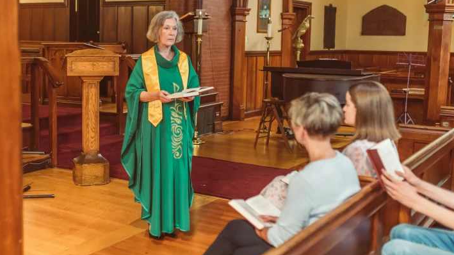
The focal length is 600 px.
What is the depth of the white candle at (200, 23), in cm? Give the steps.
Endpoints: (200, 9), (200, 34)
Real span ~ 32.4 cm
Span in pixels = 34 - 9 = 25 px
Distance = focal length * real span / span in pixels = 600 * 32.4 / 25 = 777.6 cm
